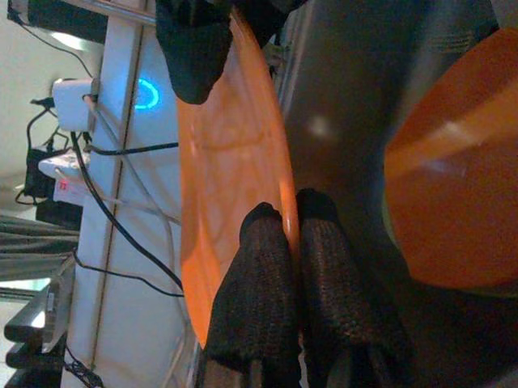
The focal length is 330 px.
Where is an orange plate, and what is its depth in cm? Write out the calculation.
Location: (452, 157)
Edges: (451, 67), (451, 287)
Apparent size = 287 − 67 = 220 px
Real size ≈ 19.9 cm
Depth = focal length × real size ÷ apparent size = 330 × 19.9 ÷ 220 = 29.8 cm
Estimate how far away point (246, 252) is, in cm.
7.2
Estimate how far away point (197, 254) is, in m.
0.252
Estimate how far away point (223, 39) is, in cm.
11.1
